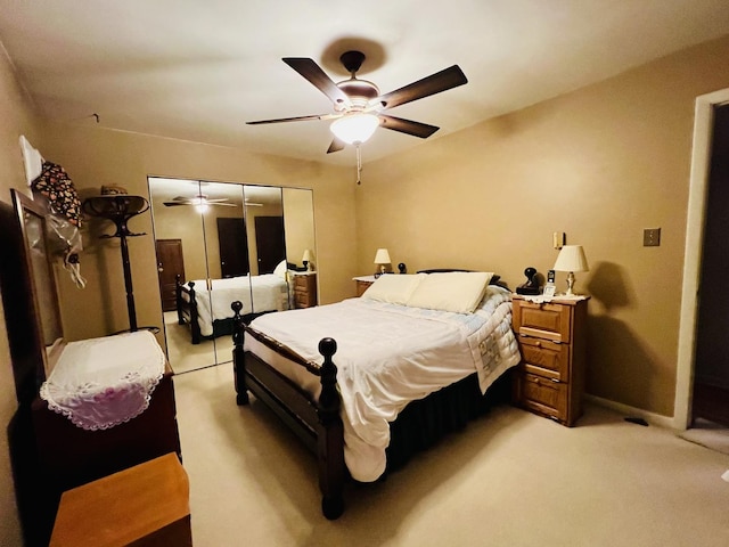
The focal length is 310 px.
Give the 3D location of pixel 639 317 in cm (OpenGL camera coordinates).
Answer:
(205, -33, -229)

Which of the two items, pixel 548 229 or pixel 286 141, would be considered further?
pixel 286 141

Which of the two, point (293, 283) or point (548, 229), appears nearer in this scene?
point (548, 229)

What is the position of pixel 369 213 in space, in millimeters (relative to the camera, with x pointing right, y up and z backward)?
(76, 884, -4562)

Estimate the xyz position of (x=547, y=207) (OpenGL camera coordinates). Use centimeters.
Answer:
(160, 57, -270)

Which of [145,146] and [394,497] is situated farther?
[145,146]

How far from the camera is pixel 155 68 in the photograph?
78.1 inches

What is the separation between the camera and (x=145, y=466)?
139 cm

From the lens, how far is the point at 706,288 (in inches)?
110

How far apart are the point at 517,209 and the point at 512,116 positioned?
2.79 ft

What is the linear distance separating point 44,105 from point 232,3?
2.10m

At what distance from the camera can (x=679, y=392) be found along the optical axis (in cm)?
215

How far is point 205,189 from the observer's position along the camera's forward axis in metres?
3.52

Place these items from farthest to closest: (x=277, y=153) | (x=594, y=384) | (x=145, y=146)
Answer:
(x=277, y=153), (x=145, y=146), (x=594, y=384)

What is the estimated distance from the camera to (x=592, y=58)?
2.05 meters

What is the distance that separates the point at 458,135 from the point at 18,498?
157 inches

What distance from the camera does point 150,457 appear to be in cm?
154

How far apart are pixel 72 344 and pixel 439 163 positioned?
3572 mm

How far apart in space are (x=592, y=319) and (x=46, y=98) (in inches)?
180

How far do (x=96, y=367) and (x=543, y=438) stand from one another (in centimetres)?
276

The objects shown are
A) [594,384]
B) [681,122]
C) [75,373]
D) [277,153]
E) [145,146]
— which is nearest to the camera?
[75,373]

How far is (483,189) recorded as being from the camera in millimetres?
3135

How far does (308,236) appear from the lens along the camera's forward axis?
4.36 meters
